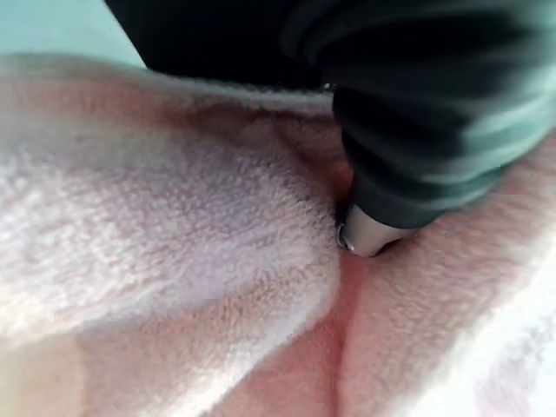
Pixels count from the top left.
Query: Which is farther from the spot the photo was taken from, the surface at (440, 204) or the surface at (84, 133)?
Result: surface at (84, 133)
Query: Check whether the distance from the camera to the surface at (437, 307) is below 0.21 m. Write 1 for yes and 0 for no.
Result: 1
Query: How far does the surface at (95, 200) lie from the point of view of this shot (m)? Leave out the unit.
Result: 0.103
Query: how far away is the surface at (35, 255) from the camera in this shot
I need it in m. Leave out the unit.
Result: 0.099
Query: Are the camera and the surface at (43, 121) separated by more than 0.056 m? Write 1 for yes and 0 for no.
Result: 1
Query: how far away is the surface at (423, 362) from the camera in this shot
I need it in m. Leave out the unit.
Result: 0.100
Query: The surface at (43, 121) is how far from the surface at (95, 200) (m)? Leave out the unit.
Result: 0.035
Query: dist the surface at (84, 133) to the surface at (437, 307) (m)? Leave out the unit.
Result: 0.147
